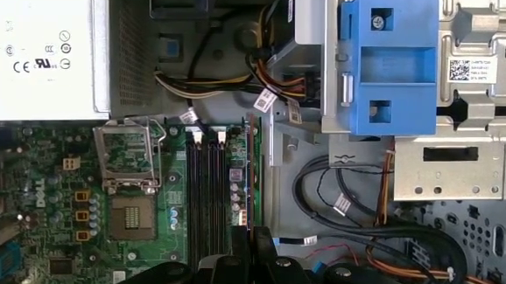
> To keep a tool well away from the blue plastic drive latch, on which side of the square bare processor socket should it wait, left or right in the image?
left
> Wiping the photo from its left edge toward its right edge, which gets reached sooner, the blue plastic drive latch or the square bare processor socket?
the square bare processor socket
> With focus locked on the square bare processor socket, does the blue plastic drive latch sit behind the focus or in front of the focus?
in front of the focus
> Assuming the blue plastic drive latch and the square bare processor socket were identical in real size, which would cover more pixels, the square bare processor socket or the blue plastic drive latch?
the blue plastic drive latch
